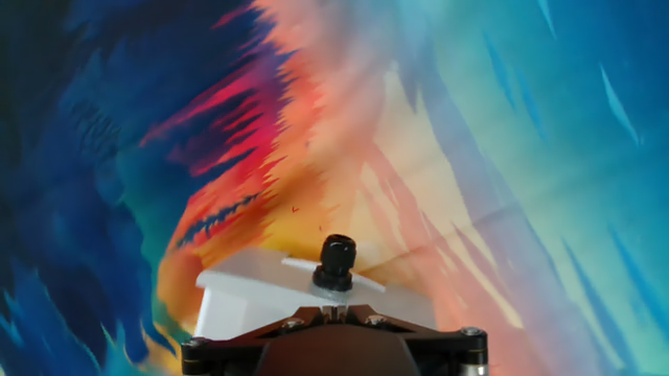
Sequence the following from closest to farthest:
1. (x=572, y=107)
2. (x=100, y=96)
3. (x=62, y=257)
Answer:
(x=572, y=107) → (x=100, y=96) → (x=62, y=257)

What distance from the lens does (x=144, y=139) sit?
1.343 ft

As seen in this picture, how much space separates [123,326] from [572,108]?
1.401 feet

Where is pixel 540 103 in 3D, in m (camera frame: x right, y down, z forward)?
(0.152, -0.069, 0.358)

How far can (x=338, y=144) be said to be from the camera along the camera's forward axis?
384 millimetres

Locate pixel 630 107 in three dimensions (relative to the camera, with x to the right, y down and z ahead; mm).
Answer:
(215, -65, 349)

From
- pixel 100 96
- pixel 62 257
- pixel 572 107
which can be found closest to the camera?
pixel 572 107

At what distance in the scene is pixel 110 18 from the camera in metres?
0.401

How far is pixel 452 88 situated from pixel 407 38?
0.170 feet

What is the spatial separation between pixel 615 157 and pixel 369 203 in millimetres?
188

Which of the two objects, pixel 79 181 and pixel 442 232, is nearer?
pixel 442 232

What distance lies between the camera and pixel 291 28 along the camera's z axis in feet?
1.233

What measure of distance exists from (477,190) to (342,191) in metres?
0.108

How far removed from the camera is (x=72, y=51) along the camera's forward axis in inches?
16.15

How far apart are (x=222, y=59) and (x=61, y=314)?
0.942 feet

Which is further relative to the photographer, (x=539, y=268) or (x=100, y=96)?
(x=100, y=96)

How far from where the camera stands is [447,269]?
0.386 meters

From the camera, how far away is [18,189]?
0.437m

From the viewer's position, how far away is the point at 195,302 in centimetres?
42.5

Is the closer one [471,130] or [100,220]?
[471,130]

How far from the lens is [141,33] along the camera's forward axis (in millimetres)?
398

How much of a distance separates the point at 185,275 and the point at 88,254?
0.312ft

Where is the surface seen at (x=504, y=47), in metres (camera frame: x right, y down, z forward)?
(0.124, -0.111, 0.356)
